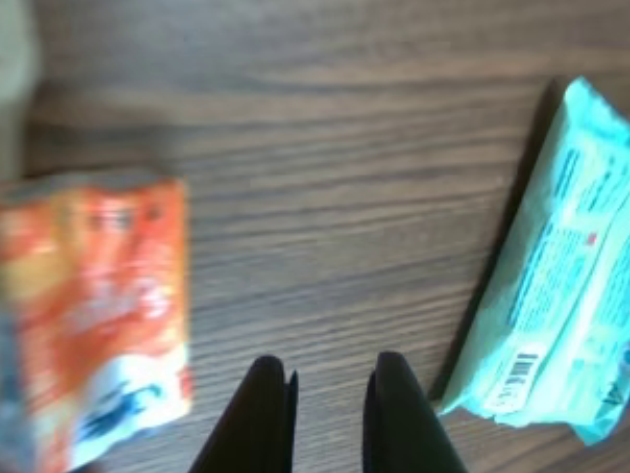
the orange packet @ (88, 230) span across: 4.7 cm.
